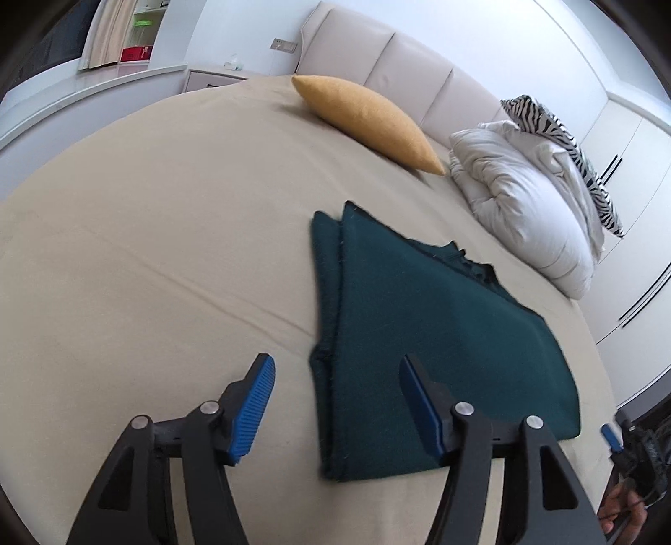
**Find the depth of the spot at (397,504). (in cm) Round it. Return JSON.**
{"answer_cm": 11}

**How far does the spot at (516,293) lie from the point of view of this shot? (in cm) Round it. Return JSON.**
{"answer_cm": 40}

**How far into the scene is the spot at (245,474), counting from the camera? (in cm) Round it. Return JSON.**
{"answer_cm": 9}

**How far away does the spot at (199,188) sit from the point where this was shot? (in cm) Round it. Return JSON.**
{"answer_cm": 20}

